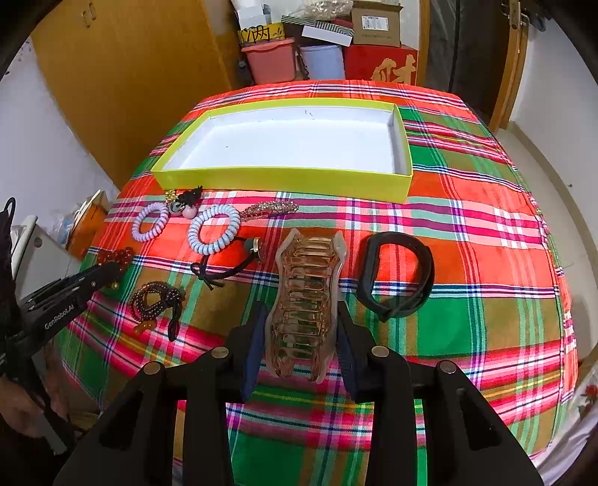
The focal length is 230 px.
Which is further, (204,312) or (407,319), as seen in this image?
(204,312)

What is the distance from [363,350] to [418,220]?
5.64 inches

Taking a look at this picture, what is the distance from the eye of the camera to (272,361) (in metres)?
0.099

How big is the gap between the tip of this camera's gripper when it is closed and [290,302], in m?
0.024

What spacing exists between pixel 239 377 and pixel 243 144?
0.272 meters

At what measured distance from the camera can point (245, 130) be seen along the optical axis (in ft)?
0.937

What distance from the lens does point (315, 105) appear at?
0.854ft

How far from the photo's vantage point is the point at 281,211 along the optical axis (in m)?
0.200

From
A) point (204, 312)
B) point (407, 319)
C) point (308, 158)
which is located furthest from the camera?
point (308, 158)

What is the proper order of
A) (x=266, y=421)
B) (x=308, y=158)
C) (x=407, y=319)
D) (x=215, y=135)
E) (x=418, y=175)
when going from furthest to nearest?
(x=215, y=135) > (x=308, y=158) > (x=418, y=175) > (x=407, y=319) > (x=266, y=421)

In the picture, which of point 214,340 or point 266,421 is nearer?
point 266,421

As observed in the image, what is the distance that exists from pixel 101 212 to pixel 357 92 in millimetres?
979

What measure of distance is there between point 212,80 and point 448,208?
32.00 inches

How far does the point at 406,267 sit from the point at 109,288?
289 mm

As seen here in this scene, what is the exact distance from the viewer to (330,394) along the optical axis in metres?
0.122

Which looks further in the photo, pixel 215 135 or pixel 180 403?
pixel 215 135

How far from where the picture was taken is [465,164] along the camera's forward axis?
0.668 ft

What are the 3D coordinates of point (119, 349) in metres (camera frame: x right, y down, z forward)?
(-0.165, 0.091, 0.152)

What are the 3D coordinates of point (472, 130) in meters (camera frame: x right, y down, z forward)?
(0.272, -0.187, 0.241)

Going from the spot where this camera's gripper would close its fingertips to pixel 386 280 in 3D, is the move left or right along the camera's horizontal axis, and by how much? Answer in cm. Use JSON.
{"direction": "right", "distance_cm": 6.3}

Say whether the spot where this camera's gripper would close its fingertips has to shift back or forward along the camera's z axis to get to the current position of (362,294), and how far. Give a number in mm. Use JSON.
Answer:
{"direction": "forward", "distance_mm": 19}

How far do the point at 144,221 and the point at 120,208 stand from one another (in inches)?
3.12

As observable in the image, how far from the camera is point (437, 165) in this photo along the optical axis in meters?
0.207

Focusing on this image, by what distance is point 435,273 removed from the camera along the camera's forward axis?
15.2 centimetres

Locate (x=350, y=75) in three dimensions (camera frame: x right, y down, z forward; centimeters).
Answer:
(25.8, -85.5, 85.8)

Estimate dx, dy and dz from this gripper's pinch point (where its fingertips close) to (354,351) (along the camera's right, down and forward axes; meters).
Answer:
(0.019, -0.001, -0.055)

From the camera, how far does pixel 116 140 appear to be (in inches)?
27.48
